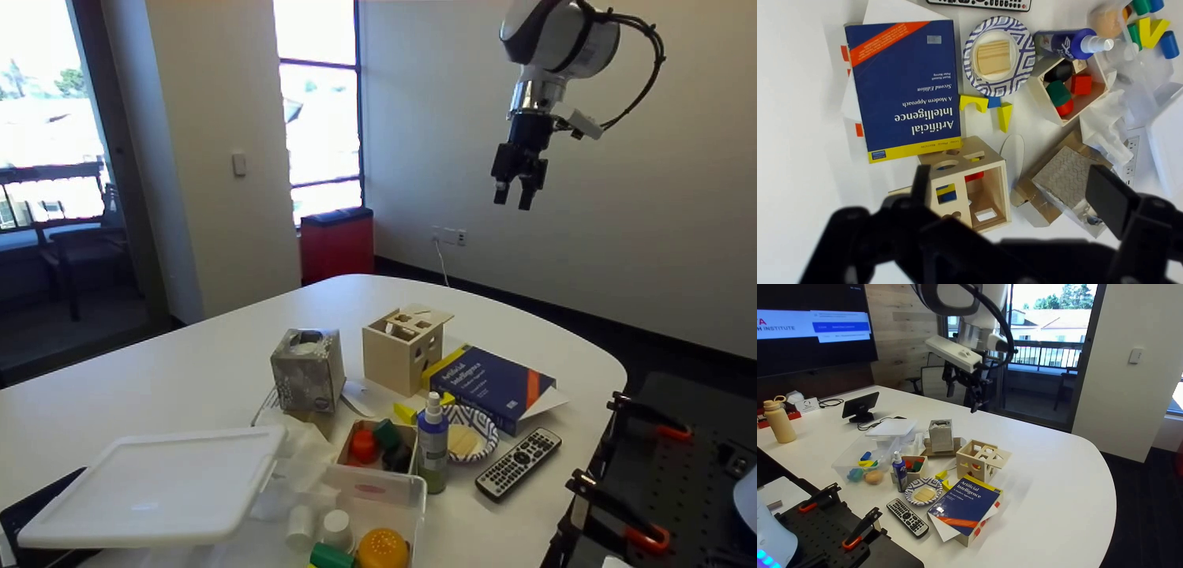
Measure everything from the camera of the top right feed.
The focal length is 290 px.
For the blue book near [907, 87], the width is 18cm.
The glossy plastic spray bottle near [1060, 43] has a depth from the camera of 52cm.
Measured point to point, the blue book near [907, 87] and the glossy plastic spray bottle near [1060, 43] are 28cm apart.
From where the picture was taken, the smooth tabletop near [778, 138] is about 54cm away.
From the lens, the blue book near [907, 87] is about 52cm away.
